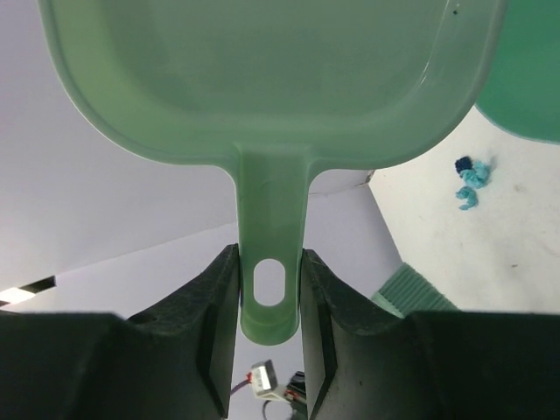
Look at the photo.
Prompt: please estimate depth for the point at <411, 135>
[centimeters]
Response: 12.5 cm

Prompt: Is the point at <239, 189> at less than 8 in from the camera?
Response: Yes

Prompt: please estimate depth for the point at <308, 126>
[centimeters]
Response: 13.8 cm

